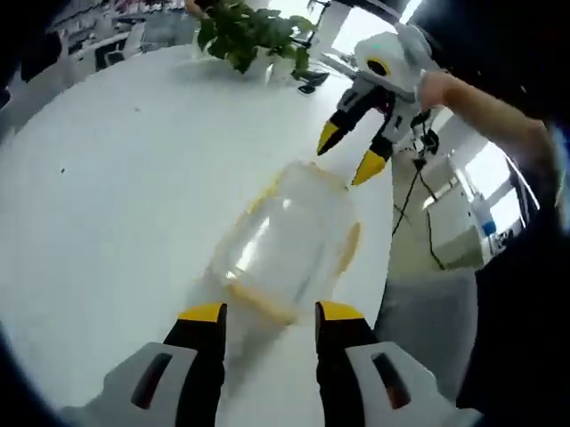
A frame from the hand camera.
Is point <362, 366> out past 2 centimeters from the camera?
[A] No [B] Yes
B
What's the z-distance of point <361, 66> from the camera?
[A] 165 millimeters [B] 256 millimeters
A
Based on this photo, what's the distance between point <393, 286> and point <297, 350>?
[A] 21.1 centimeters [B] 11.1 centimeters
A
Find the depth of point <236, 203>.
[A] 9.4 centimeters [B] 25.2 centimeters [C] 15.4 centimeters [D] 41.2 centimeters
B
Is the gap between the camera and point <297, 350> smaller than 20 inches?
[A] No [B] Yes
B
